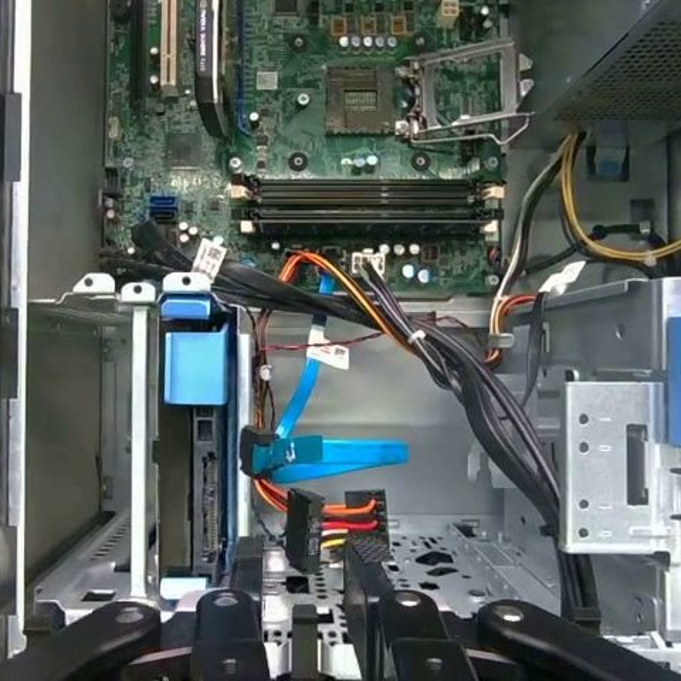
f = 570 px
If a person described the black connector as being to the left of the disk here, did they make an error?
yes
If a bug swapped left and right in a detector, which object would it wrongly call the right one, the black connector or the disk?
the disk
